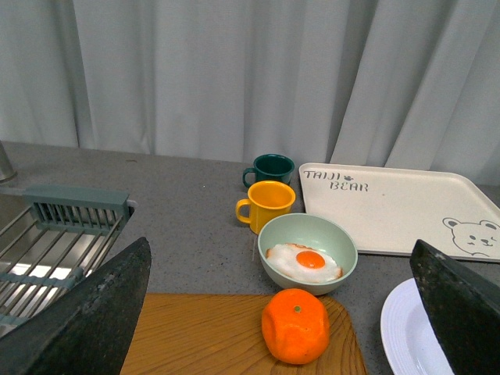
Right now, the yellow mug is 43.1 cm from the gripper tips.
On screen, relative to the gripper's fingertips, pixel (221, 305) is lower.
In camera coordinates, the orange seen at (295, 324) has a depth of 31.2 cm.
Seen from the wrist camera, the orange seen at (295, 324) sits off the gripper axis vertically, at 20.5 cm down.
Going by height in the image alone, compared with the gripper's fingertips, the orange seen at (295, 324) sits lower.
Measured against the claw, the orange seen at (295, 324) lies right.
